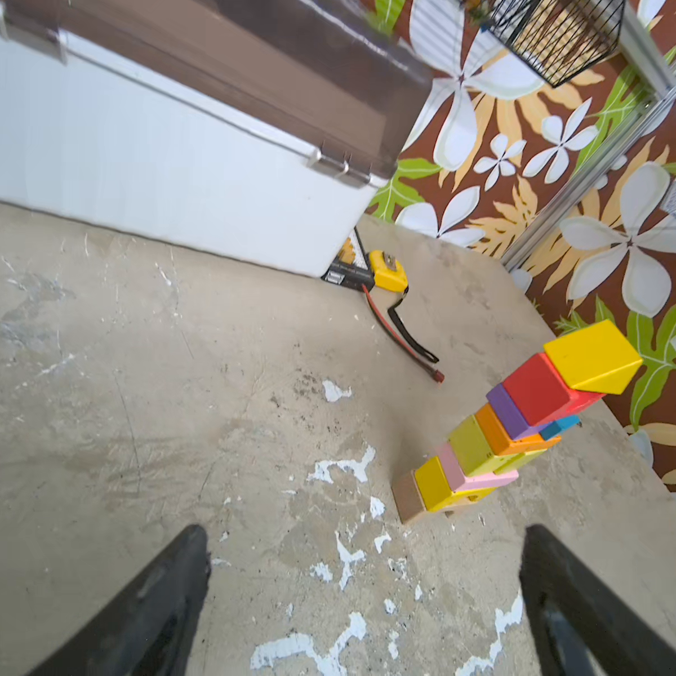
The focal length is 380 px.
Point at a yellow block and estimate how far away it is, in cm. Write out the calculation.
Position in the image: (595, 357)
Edges: (576, 331), (619, 393)
Span in the image = √((619 - 576)² + (393 - 331)²) = 75 px
Actual span ≈ 4.2 cm
Distance from the camera = focal length · actual span / span in the image = 380 · 4.2 / 75 = 21.3 cm
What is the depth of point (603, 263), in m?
0.748
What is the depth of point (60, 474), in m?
0.203
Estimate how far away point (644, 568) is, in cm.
42.3
